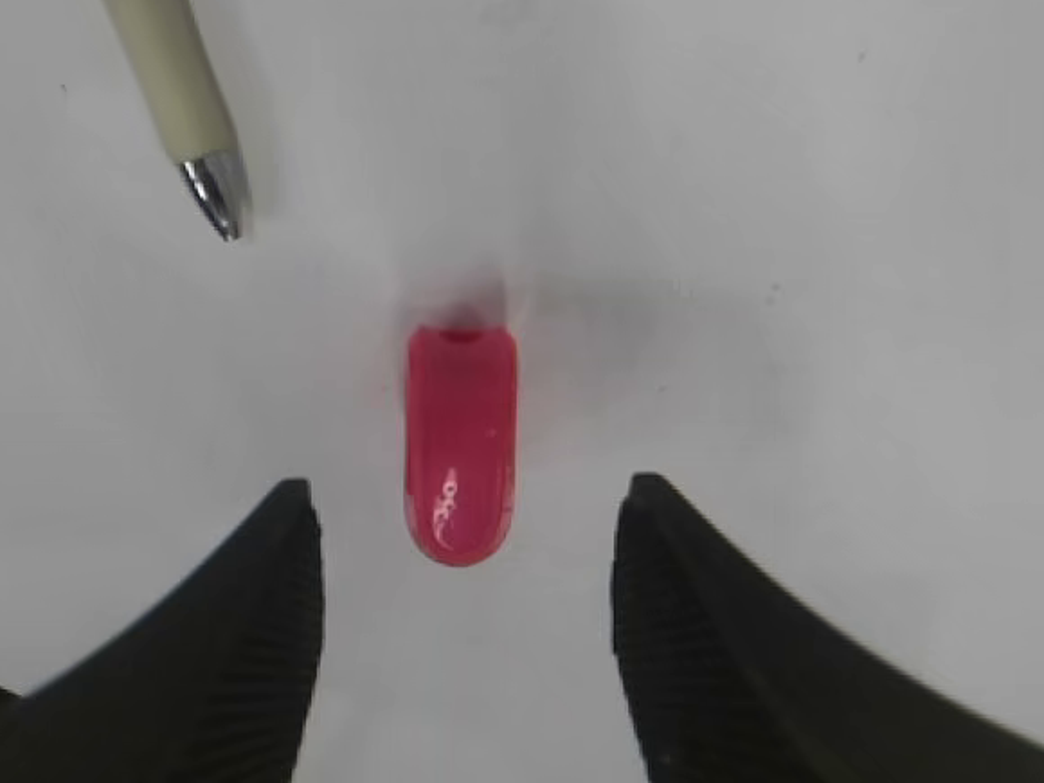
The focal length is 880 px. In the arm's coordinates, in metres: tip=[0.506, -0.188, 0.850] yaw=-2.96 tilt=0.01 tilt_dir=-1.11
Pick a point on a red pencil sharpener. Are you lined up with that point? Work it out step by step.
Red pencil sharpener: at (463, 440)
Going straight down, the gripper lands at: (459, 384)
Offset right in the picture ~ 0.001 m
Offset up in the picture ~ -0.007 m
Picture right, in the arm's axes = (cos(yaw), sin(yaw)) = (cos(-2.96), sin(-2.96)) = (-0.984, -0.181)
Picture up, in the arm's axes = (-sin(yaw), cos(yaw)) = (0.181, -0.984)
Move = offset right * picture right + offset up * picture up = 0.001 * (-0.984, -0.181) + (-0.007) * (0.181, -0.984) = (-0.002, 0.007) m
New position = tip + move = (0.506, -0.188) + (-0.002, 0.007) = (0.504, -0.181) m
Distance to move = sqrt((-0.002)**2 + 0.007**2) = 0.007 m
Lined up (within 0.02 m)? 0.007 < 0.02, so yes
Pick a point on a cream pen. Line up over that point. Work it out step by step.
Cream pen: at (166, 63)
Going straight down, the gripper lands at: (459, 384)
Offset right in the picture ~ -0.050 m
Offset up in the picture ~ 0.050 m
Picture right, in the arm's axes = (cos(yaw), sin(yaw)) = (cos(-2.96), sin(-2.96)) = (-0.984, -0.181)
Picture up, in the arm's axes = (-sin(yaw), cos(yaw)) = (0.181, -0.984)
Move = offset right * picture right + offset up * picture up = -0.050 * (-0.984, -0.181) + 0.050 * (0.181, -0.984) = (0.058, -0.040) m
New position = tip + move = (0.506, -0.188) + (0.058, -0.040) = (0.564, -0.228) m
Distance to move = sqrt(0.058**2 + (-0.040)**2) = 0.070 m
Lined up before the move (within 0.02 m)? 0.070 >= 0.02, so no
